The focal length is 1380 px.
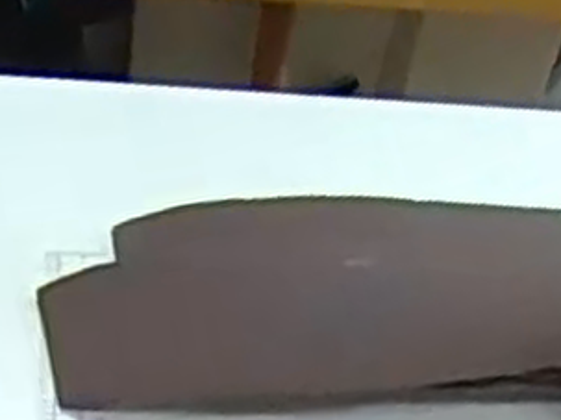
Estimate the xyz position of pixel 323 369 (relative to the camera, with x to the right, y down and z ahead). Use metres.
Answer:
(0.016, 0.058, 0.502)

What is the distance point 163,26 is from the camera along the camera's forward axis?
0.817 meters

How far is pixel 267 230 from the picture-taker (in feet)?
1.766

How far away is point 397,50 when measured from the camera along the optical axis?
85.7 cm

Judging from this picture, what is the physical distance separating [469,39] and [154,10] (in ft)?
0.645

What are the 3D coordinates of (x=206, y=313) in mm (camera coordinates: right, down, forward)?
(-27, 38, 511)

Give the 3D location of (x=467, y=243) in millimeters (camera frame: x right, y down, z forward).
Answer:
(72, 13, 527)

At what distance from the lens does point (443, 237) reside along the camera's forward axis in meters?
0.529

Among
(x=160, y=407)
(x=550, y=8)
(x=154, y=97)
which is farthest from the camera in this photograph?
(x=550, y=8)

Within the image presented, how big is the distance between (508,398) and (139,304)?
0.142 m

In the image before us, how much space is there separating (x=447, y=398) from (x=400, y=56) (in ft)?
1.294

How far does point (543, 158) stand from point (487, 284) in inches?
6.79

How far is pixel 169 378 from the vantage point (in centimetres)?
49.5

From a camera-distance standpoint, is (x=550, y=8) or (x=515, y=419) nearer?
(x=515, y=419)

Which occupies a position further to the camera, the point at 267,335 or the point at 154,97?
the point at 154,97

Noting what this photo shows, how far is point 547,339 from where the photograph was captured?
51.3 cm

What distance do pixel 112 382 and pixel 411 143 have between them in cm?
21.9

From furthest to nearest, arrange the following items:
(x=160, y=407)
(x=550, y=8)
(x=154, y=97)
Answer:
(x=550, y=8) → (x=154, y=97) → (x=160, y=407)

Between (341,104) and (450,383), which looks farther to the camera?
(341,104)

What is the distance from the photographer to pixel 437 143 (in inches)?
25.93

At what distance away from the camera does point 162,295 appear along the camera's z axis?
522mm

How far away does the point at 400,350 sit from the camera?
508 mm

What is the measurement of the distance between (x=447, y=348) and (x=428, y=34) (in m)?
0.369
